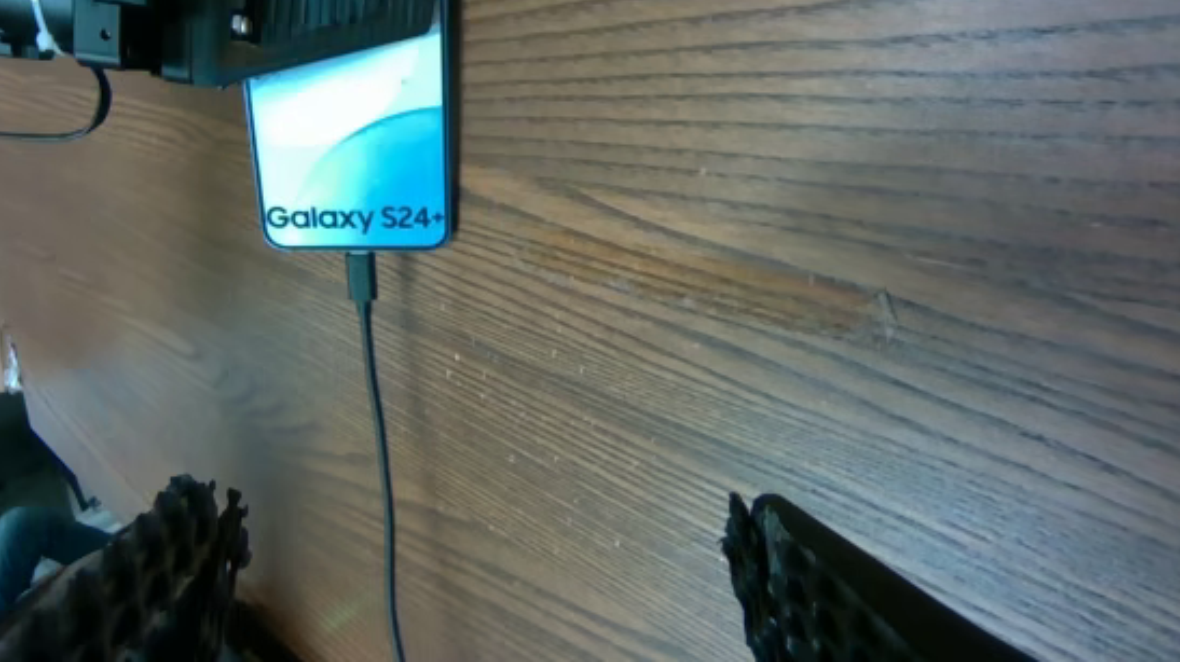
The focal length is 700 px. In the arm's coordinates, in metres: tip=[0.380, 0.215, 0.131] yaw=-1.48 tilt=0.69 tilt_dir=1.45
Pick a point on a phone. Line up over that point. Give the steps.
Phone: at (354, 113)
Spot straight below the gripper: (809, 285)
Offset right in the picture ≈ -0.155 m
Offset up in the picture ≈ 0.041 m
Picture right, in the arm's axes = (cos(yaw), sin(yaw)) = (cos(-1.48), sin(-1.48)) = (0.091, -0.996)
Picture up, in the arm's axes = (-sin(yaw), cos(yaw)) = (0.996, 0.091)
Move = offset right × picture right + offset up × picture up = -0.155 × (0.091, -0.996) + 0.041 × (0.996, 0.091) = (0.027, 0.158) m
Goal = tip + move = (0.380, 0.215) + (0.027, 0.158) = (0.407, 0.373) m
Length of the move = √(0.027² + 0.158²) = 0.160 m
Lined up before moving (within 0.02 m)? 0.160 ≥ 0.02, so no
